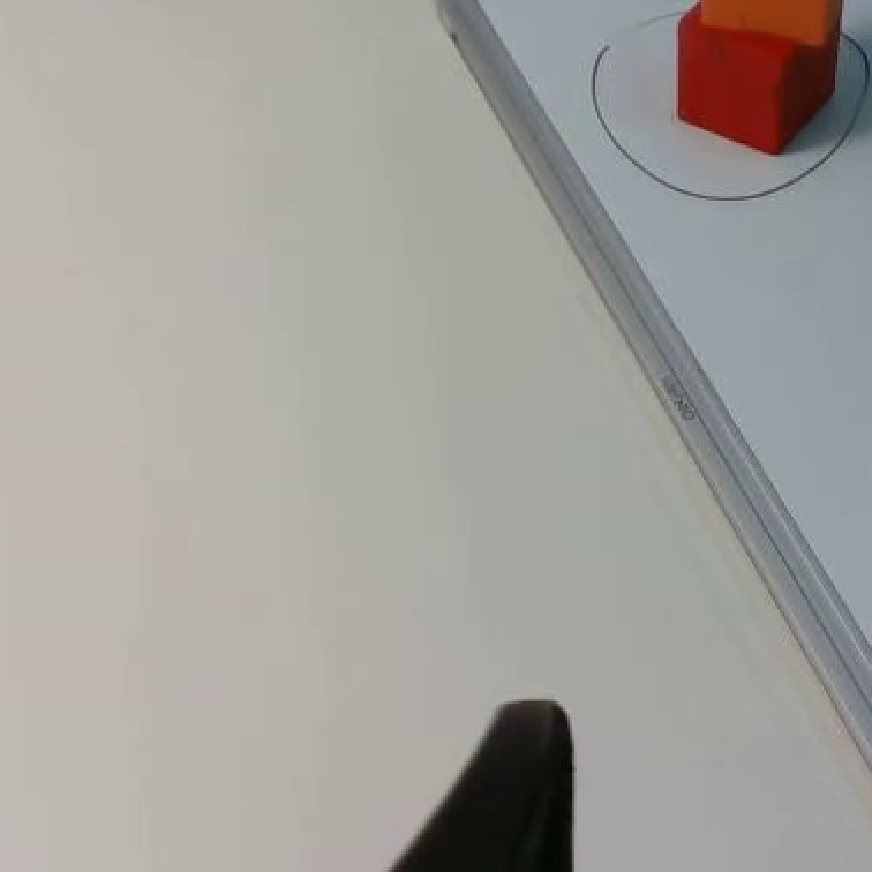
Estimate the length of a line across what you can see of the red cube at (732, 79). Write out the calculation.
Actual size ~ 6.8 cm
Opposite edges: (678, 69), (830, 97)
Apparent size = sqrt((830 - 678)**2 + (97 - 69)**2) = 155 px
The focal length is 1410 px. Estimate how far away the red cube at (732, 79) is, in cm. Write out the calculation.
Depth = focal length * actual size / apparent size = 1410 * 6.8 / 155 = 61.9 cm
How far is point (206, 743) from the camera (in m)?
0.426
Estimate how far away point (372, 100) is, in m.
0.633
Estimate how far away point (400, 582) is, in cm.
46.3
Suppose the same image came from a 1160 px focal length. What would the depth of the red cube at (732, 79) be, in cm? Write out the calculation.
Depth = focal length * actual size / apparent size = 1160 * 6.8 / 155 = 50.9 cm
